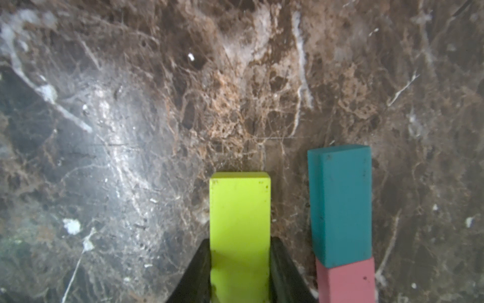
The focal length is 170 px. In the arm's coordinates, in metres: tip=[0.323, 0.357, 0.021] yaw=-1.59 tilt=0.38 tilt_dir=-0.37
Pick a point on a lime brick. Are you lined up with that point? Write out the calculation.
Lime brick: pixel (239, 207)
Going straight down, the gripper lands at: (242, 247)
Offset right in the image ≈ -0.003 m
Offset up in the image ≈ 0.026 m
Image right, in the arm's axes = (cos(yaw), sin(yaw)) = (cos(-1.59), sin(-1.59)) = (-0.019, -1.000)
Image up, in the arm's axes = (-sin(yaw), cos(yaw)) = (1.000, -0.019)
Move = offset right × image right + offset up × image up = -0.003 × (-0.019, -1.000) + 0.026 × (1.000, -0.019) = (0.026, 0.003) m
Target = tip + move = (0.323, 0.357) + (0.026, 0.003) = (0.349, 0.360) m
Length of the move = √(0.026² + 0.003²) = 0.026 m
Lined up (within 0.02 m)? 0.026 ≥ 0.02, so no
